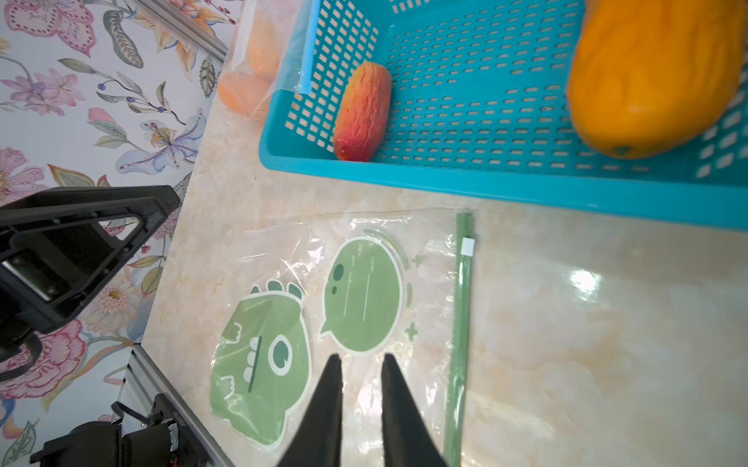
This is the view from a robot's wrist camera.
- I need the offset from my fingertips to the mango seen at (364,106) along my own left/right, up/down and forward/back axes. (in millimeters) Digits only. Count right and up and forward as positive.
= -3, 69, 233
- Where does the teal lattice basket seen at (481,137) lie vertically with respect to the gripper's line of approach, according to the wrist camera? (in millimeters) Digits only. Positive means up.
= 47
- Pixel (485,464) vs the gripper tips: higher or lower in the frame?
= lower
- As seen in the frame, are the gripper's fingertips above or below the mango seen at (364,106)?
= below
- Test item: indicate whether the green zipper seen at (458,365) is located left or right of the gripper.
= right
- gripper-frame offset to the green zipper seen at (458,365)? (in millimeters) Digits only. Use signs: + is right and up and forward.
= 75, -105, 82
